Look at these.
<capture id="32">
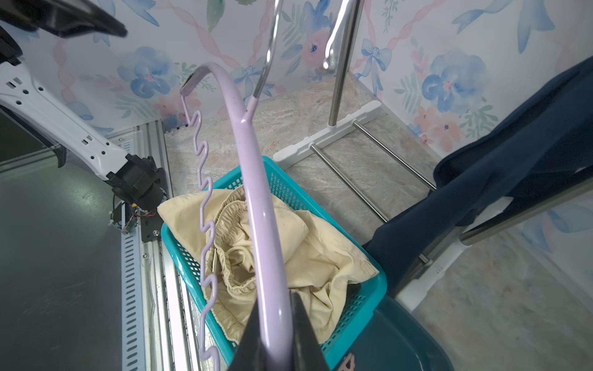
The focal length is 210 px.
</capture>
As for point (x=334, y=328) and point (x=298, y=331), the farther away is point (x=334, y=328).
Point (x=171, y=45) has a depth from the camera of 57.1 cm.
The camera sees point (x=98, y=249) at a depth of 48.9 cm.
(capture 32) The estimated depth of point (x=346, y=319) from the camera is 33.1 cm.
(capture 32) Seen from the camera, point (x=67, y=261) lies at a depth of 47.7 cm.
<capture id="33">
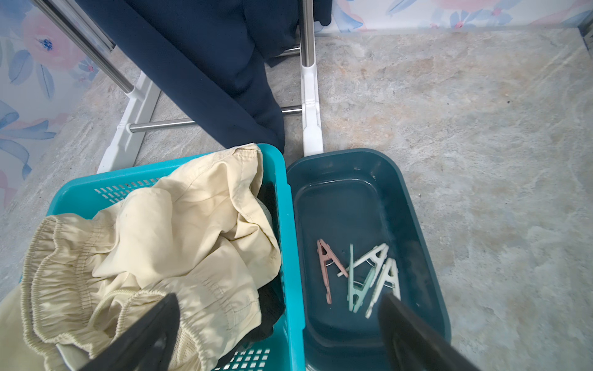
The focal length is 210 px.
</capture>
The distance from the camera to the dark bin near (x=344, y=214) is 33.6 cm.
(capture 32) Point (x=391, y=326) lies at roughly 38.8 cm from the camera.
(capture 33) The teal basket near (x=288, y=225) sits 23.7 cm from the camera.
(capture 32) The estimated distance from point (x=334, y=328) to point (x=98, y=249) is 54.7 cm.
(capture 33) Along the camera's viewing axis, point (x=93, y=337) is 17.6 cm out.
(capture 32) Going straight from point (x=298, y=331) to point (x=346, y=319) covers 31.3 cm.
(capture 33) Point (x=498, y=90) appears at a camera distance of 40.0 cm.
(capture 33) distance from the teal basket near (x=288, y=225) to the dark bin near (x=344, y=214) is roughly 13.0 cm
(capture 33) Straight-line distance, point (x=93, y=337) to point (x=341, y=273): 27.4 cm.
